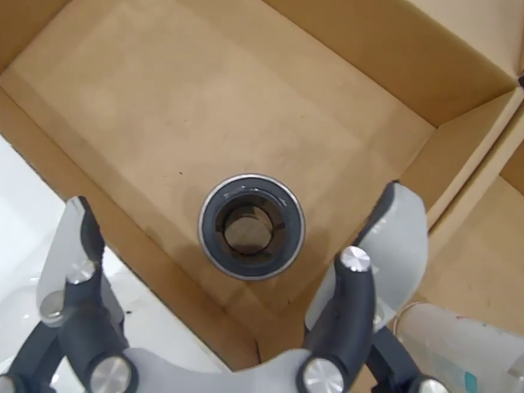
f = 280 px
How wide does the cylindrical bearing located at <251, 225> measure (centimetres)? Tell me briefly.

Approximately 5.1 cm.

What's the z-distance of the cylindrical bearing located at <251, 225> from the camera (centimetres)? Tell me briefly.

Depth: 20.1 cm.

